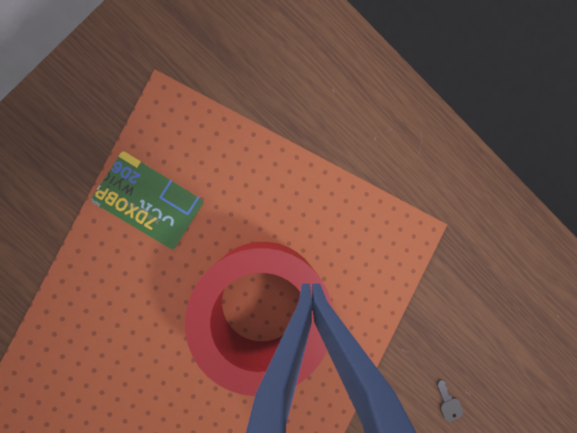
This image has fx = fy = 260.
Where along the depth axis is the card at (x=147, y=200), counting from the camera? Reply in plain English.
Measured from the camera, the card at (x=147, y=200) is 237 mm away.
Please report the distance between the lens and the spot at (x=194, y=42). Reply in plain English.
The z-distance from the camera to the spot at (x=194, y=42) is 241 mm.
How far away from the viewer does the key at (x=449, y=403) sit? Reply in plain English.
The z-distance from the camera to the key at (x=449, y=403) is 258 mm.
